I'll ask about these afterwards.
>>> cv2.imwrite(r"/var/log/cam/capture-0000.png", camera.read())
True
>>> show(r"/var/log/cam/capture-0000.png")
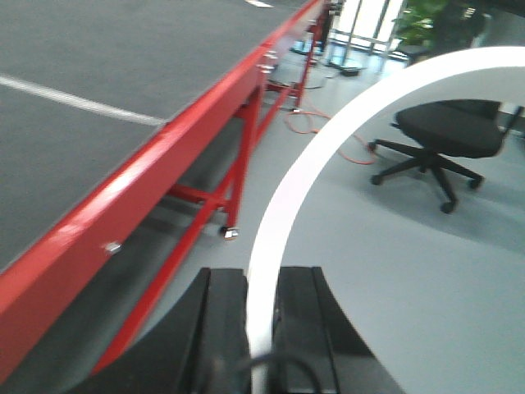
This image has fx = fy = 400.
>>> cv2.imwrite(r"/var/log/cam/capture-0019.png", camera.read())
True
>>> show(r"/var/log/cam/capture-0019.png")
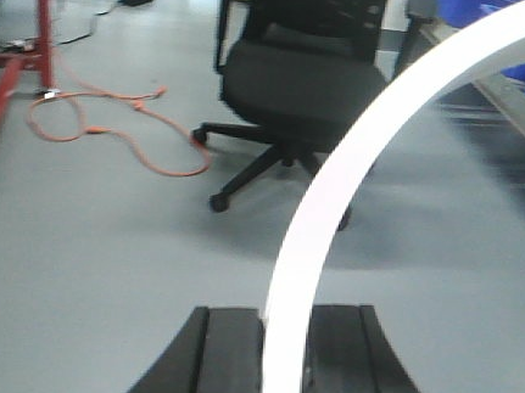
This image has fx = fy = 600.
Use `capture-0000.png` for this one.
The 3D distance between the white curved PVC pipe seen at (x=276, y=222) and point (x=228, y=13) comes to 1.19 metres.
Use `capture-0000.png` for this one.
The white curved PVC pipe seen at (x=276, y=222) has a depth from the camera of 0.11 metres.
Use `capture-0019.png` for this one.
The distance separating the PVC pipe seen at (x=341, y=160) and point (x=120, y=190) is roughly 1.80 metres.
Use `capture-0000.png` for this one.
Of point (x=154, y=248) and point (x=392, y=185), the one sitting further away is point (x=392, y=185).
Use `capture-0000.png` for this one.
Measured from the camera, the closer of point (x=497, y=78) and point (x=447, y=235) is point (x=497, y=78).
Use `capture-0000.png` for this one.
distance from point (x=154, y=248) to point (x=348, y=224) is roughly 0.90 metres
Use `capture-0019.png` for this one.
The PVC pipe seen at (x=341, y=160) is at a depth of 0.11 metres.
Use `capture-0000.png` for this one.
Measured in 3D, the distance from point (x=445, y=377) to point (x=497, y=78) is 1.51 metres.
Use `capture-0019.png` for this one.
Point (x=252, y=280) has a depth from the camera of 1.62 metres.
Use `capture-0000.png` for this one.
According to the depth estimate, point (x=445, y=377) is 1.34 metres from the camera.
